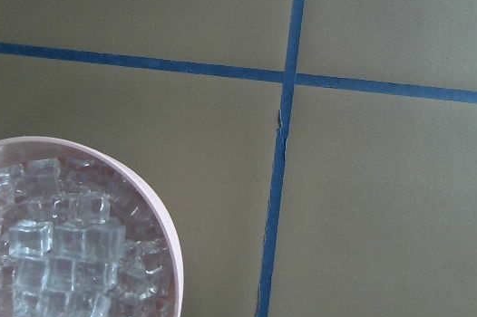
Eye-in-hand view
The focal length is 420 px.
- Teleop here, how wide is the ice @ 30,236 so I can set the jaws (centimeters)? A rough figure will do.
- approx. 3 cm
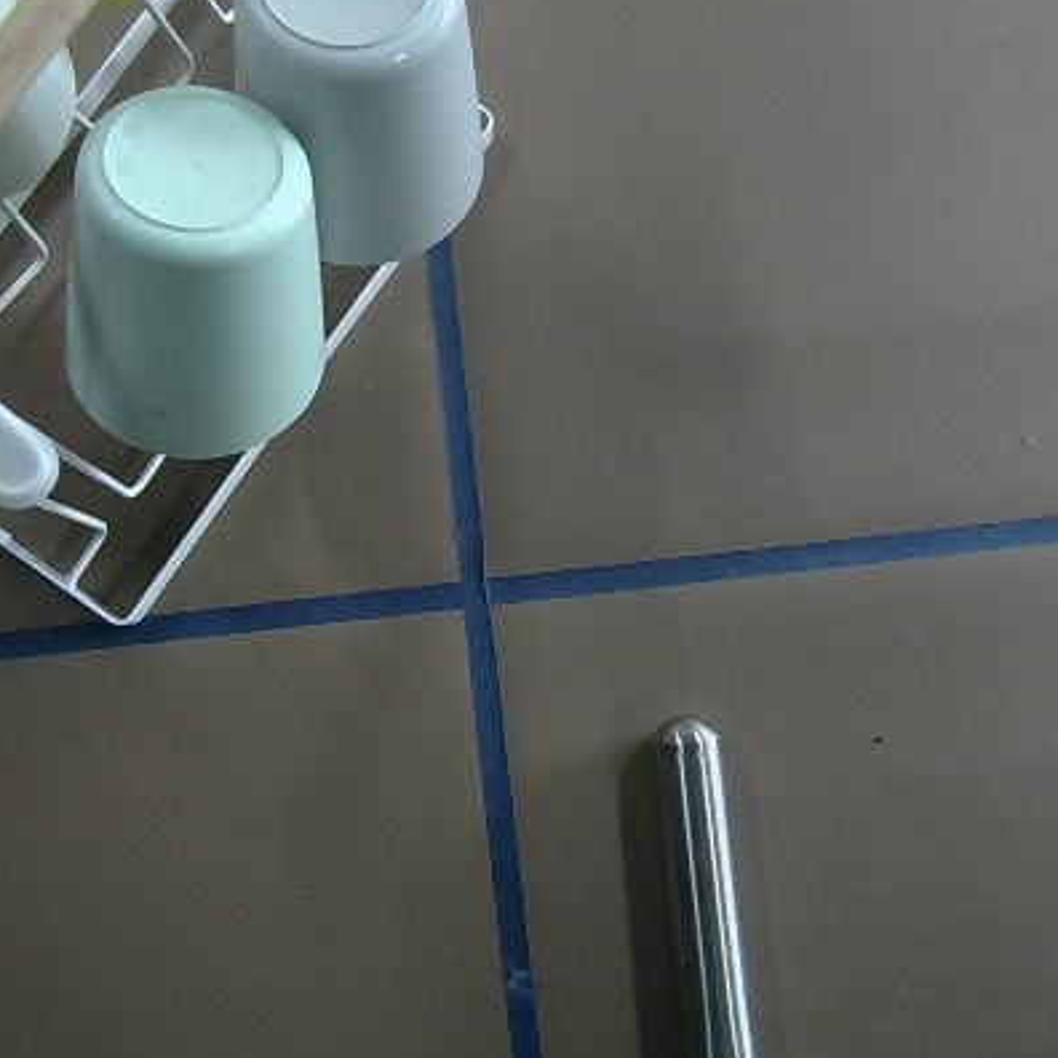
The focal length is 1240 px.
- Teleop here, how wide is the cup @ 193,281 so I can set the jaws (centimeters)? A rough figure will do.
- approx. 6 cm
